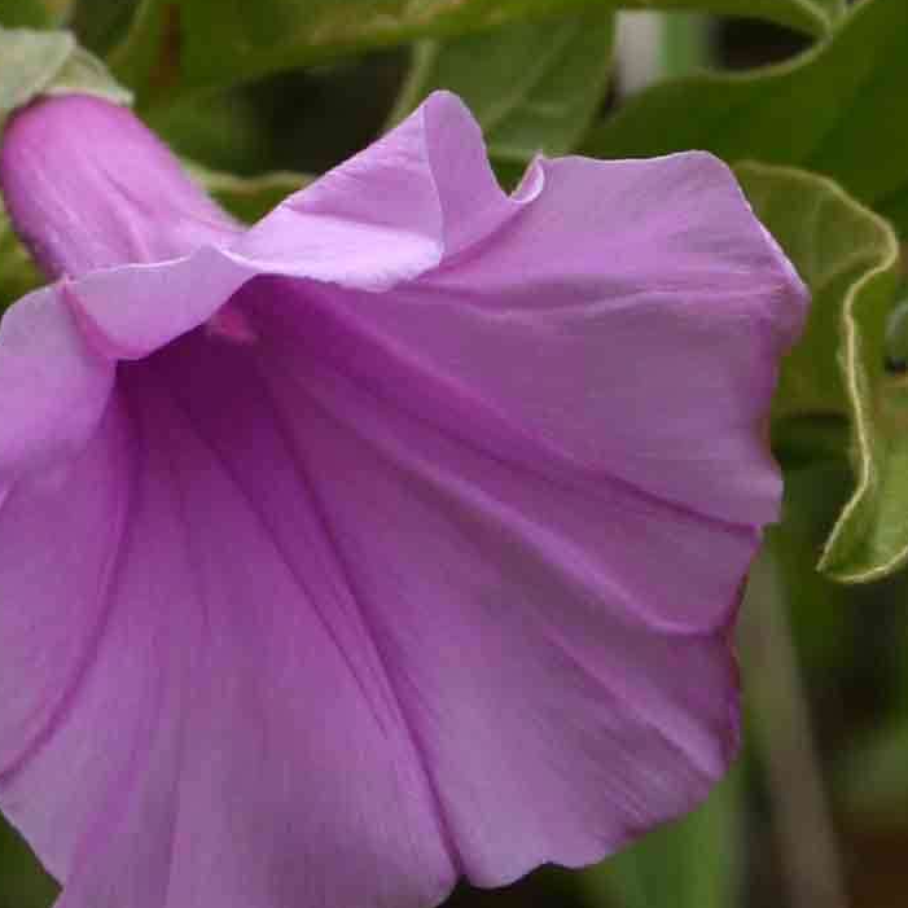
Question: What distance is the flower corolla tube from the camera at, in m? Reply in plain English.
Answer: 0.310 m, roughly.

